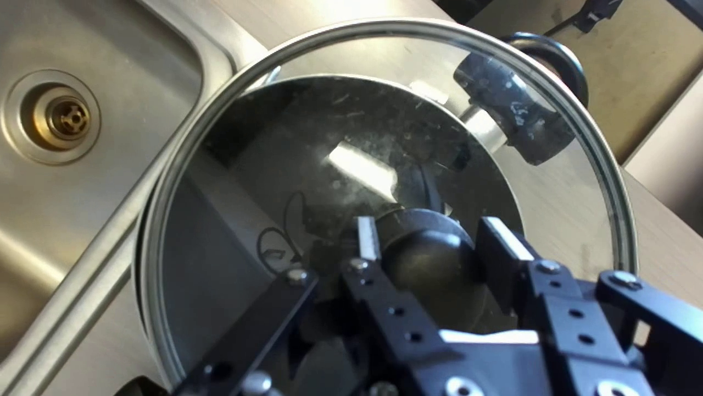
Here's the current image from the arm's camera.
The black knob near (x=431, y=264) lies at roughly 15.8 cm from the camera.
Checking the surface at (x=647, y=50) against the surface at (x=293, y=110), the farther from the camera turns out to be the surface at (x=647, y=50).
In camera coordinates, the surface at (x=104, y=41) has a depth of 47.7 cm.
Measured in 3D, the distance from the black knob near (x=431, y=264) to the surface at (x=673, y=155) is 142.7 cm.
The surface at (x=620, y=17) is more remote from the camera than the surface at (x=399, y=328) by 117.4 cm.
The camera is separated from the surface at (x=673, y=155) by 122.0 cm.
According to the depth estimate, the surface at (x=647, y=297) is 11.0 cm from the camera.
